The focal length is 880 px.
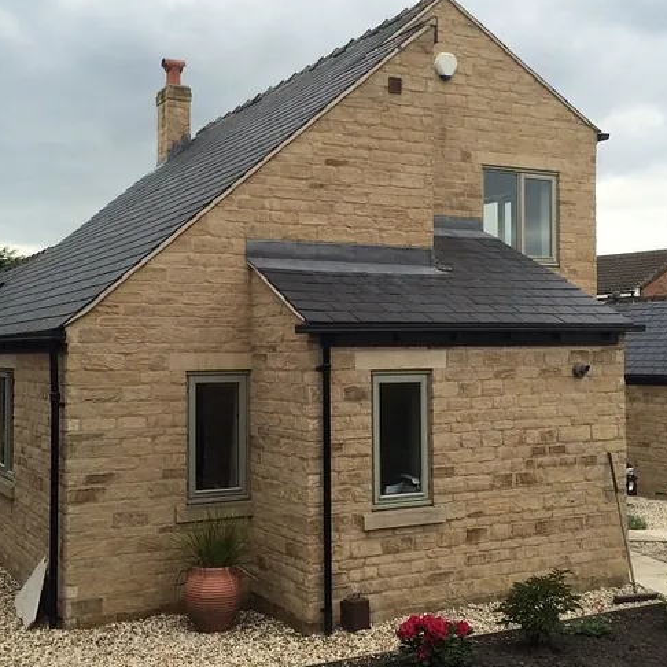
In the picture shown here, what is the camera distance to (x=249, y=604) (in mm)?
10254

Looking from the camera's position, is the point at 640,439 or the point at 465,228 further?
the point at 640,439

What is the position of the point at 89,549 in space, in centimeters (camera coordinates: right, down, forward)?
(-263, 233, 955)

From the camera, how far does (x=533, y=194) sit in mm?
14721

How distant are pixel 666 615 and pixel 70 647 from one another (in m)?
6.39

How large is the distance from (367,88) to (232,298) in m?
3.24

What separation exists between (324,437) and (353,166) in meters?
3.78

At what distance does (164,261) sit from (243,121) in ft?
23.8

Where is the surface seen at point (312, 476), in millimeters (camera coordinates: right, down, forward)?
(-219, 1483, 9107)

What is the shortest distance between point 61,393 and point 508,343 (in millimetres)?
5155

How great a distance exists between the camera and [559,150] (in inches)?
582

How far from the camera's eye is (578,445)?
10864mm

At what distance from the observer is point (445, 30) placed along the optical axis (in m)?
13.9

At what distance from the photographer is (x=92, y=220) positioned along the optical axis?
67.0 feet

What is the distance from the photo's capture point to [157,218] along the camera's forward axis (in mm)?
12084

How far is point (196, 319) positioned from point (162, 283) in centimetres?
58

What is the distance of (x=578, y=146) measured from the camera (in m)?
15.0

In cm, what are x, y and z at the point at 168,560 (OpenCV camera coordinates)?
(-186, 256, 996)

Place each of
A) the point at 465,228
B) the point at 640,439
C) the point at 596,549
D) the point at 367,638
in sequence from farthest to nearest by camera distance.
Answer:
the point at 640,439
the point at 465,228
the point at 596,549
the point at 367,638

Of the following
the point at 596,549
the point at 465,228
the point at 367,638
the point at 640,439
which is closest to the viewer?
the point at 367,638

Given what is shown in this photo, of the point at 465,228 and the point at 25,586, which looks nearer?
the point at 25,586

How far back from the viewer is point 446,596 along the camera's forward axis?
9.91 m
